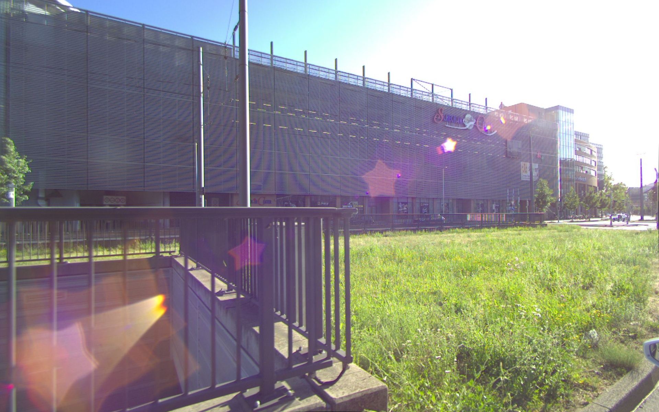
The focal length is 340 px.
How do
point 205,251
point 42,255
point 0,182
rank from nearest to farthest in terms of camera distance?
point 205,251
point 42,255
point 0,182

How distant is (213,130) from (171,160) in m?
6.74

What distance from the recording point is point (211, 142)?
145 ft

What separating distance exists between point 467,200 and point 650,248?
6125 centimetres

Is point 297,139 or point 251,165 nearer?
point 251,165

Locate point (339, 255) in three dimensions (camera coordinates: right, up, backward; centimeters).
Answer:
(23, -136, -1009)

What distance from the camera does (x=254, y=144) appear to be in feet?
153

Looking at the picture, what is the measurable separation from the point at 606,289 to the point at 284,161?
44862 millimetres

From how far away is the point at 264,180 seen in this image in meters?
46.7

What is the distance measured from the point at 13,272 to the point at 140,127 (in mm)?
37055

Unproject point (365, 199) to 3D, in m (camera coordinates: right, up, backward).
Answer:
(5.46, 1.42, -55.87)

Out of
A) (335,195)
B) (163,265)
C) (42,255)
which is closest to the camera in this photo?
(163,265)

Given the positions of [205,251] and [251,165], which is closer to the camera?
[205,251]

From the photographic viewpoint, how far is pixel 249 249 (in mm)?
3566

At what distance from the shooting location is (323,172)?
169ft

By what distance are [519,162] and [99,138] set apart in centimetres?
7965

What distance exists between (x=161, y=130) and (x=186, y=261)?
38.6 metres

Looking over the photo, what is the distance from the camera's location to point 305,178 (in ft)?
165

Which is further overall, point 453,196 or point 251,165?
point 453,196

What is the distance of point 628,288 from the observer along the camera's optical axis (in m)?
5.53

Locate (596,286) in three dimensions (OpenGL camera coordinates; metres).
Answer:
(4.56, -1.30, -5.84)

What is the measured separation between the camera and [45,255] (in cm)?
1103

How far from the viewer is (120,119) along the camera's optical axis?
38225 mm
